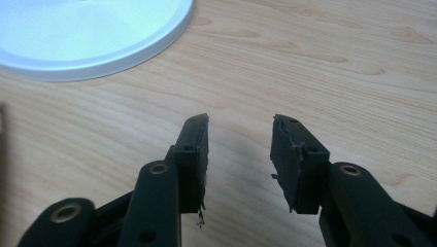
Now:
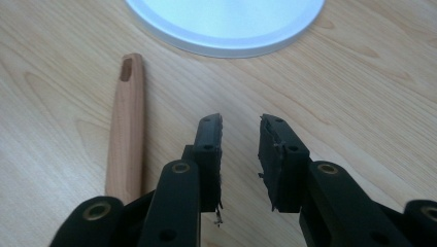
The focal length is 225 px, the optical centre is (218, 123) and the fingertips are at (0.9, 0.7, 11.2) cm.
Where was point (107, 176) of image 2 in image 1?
out of view
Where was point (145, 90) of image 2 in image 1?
[5, 133]
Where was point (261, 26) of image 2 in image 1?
[131, 36]
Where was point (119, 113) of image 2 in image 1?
out of view
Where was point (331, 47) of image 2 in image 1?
[211, 39]
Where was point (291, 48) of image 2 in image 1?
[170, 50]
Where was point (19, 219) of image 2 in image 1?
out of view
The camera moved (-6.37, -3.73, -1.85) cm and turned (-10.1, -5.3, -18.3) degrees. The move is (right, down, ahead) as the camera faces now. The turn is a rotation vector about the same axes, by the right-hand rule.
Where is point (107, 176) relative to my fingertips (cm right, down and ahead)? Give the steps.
Match in image 1: out of view, so can't triangulate
Depth by eye ≈ 14.0 cm
Right of the camera = (x - centre x) * depth / focal length = (107 - 218) * 14.0 / 225 = -6.9 cm
Down from the camera = (y - centre y) * depth / focal length = (176 - 123) * 14.0 / 225 = 3.3 cm
Offset = (right, down, depth) - fingertips = (-6.9, 3.3, 14.0) - (0.9, 0.7, 11.2) = (-7.8, 2.6, 2.8) cm
Would the fingertips close on that exact spot? no
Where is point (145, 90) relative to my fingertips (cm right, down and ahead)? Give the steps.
Match in image 1: (5, 133)
Lens distortion: small
Corrected for the turn = (5, 133) rotated by (10.1, 5.3, 18.3) degrees = (48, 33)
Shift in x = 48 - 145 = -97 px
Pixels from centre = 48 - 218 = -170 px
Depth = (focal length * move right - pixels from centre * move ahead) / shift = (225 * (-6.37) - (-170) * (-1.85)) / (-97) = (-1433.25 - 314.5) / (-97) = -1747.75 / (-97) = 18.0 cm
Right of the camera = (x - centre x) * depth / focal length = (145 - 218) * 18.0 / 225 = -5.8 cm
Down from the camera = (y - centre y) * depth / focal length = (90 - 123) * 18.0 / 225 = -2.6 cm
Offset = (right, down, depth) - fingertips = (-5.8, -2.6, 18.0) - (0.9, 0.7, 11.2) = (-6.7, -3.3, 6.8) cm
Would the fingertips close on that exact spot? no
